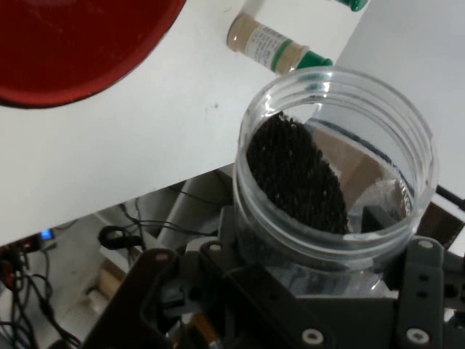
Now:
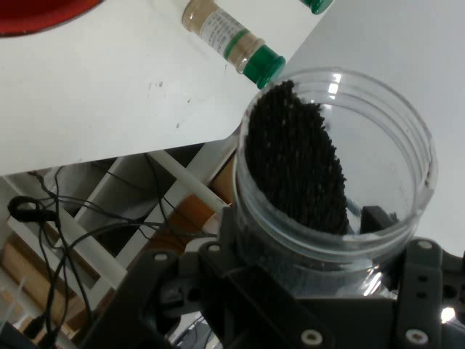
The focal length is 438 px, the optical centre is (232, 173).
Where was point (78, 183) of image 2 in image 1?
[156, 206]
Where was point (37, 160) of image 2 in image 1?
[117, 196]
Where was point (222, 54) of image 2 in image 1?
[269, 68]
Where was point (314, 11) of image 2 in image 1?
[353, 9]
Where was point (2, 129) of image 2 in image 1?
[83, 174]
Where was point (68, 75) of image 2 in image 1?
[132, 116]
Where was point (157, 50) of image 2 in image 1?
[208, 76]
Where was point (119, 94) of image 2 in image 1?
[179, 123]
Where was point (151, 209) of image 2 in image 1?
hidden
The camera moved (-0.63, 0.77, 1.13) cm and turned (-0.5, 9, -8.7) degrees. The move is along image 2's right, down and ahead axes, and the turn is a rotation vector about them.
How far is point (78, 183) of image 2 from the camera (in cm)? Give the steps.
Same point in image 1: (156, 206)
Lens distortion: small
Corrected for the turn = (156, 206) rotated by (0.5, -9, 8.7) degrees = (79, 186)
Parallax in y = 186 - 183 = 3 px, too small to triangulate
Depth by eye ≈ 132.9 cm
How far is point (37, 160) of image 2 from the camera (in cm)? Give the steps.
Same point in image 1: (117, 196)
Lens distortion: small
Corrected for the turn = (117, 196) rotated by (0.5, -9, 8.7) degrees = (38, 169)
Parallax in y = 169 - 160 = 9 px, too small to triangulate
Depth by eye ≈ 38.5 cm
